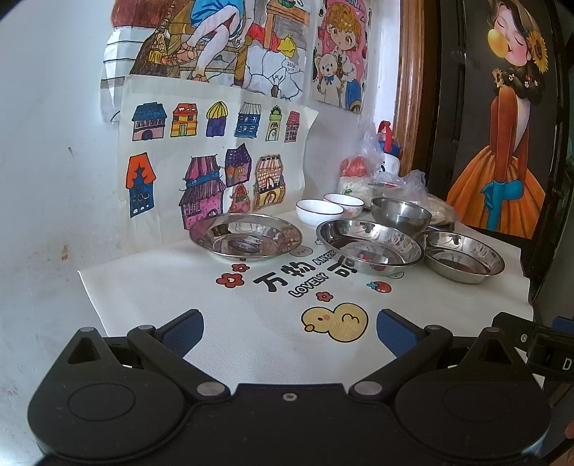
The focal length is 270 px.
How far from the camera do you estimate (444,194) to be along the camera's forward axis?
2.995 feet

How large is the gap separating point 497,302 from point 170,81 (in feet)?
1.792

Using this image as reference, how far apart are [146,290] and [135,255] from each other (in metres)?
0.086

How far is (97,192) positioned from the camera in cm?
26.1

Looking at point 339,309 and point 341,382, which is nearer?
point 341,382

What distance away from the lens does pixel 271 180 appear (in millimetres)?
494

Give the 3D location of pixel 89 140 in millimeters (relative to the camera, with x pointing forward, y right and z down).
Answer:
(228, -231, -124)

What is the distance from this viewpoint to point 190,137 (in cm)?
33.6

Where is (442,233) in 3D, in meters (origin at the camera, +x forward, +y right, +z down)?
(0.434, 0.280, -0.025)

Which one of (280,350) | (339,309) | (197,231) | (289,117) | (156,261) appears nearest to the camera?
(280,350)

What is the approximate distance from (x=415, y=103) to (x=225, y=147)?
1.951ft

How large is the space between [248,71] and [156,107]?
0.557 feet

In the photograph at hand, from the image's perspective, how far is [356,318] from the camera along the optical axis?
10.45 inches

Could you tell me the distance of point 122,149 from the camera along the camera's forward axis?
267mm

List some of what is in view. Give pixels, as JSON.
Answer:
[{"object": "steel bowl", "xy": [400, 213]}]

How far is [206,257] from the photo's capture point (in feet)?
1.138

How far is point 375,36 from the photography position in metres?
0.588

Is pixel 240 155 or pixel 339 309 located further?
pixel 240 155
